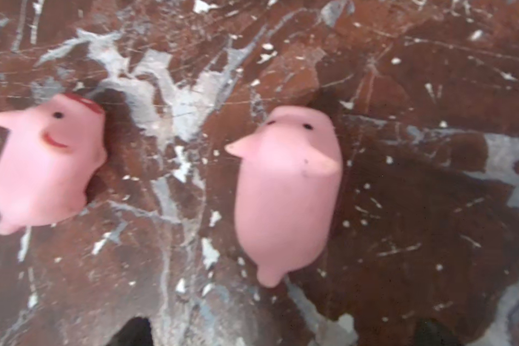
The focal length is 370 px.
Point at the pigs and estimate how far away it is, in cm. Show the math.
Position in the image: (289, 185)
Edge pixels: (235, 201), (338, 189)
Span in the image = √((338 − 235)² + (201 − 189)²) = 104 px
True span ≈ 3.0 cm
Distance = focal length × true span ÷ span in the image = 370 × 3.0 ÷ 104 = 10.7 cm
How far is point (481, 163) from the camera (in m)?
0.12
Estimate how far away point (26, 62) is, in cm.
16.4
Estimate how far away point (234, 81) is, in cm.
13.9
